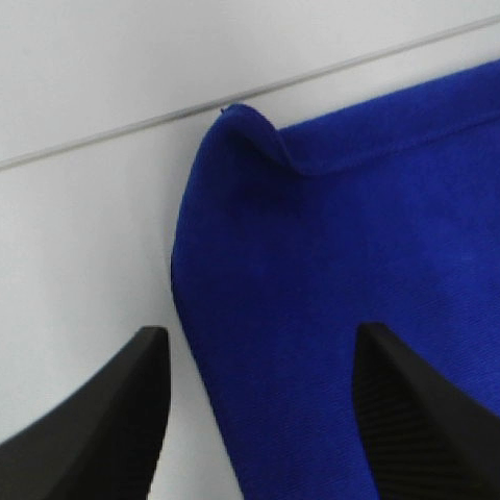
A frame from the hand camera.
[request] Is the royal-blue towel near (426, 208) less than 30 cm from where the fingers end?
[reply] Yes
